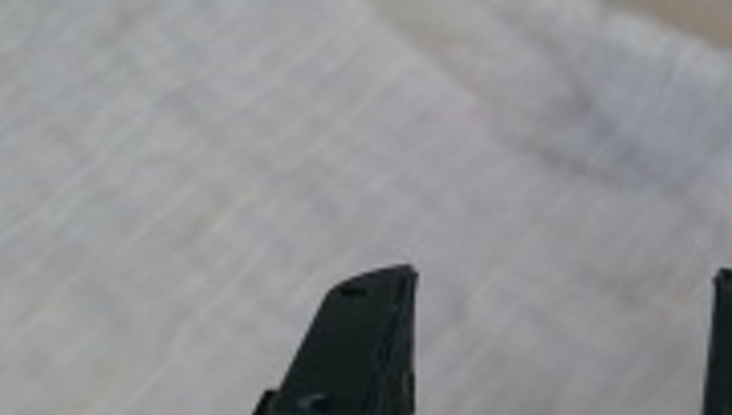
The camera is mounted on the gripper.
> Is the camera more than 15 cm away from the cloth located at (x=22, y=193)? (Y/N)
Y
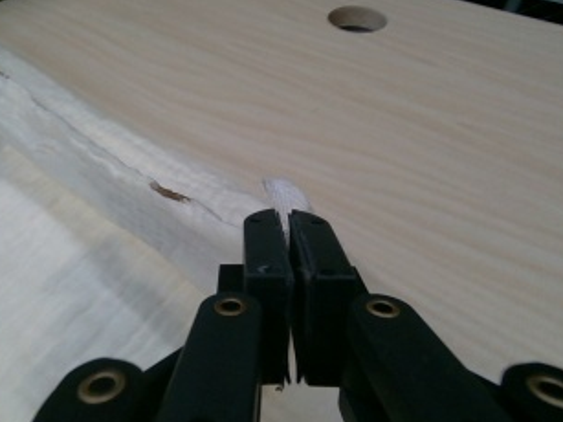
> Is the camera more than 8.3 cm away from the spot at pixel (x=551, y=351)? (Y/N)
Y
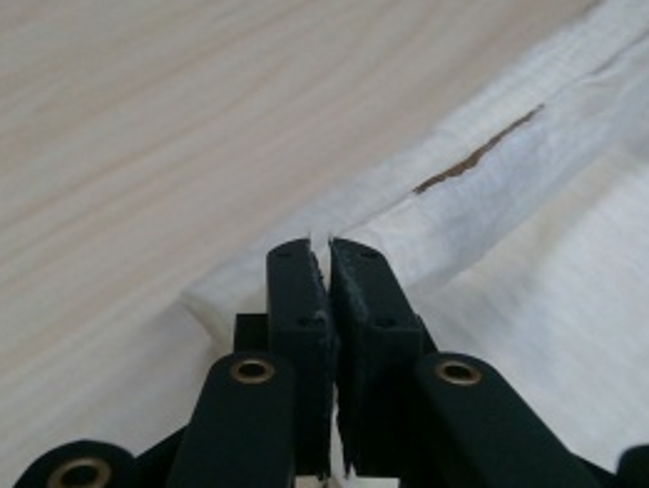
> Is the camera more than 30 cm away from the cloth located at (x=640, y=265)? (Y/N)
N
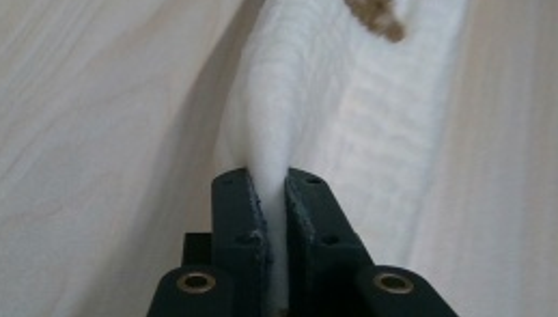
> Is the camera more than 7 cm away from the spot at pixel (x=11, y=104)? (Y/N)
Y
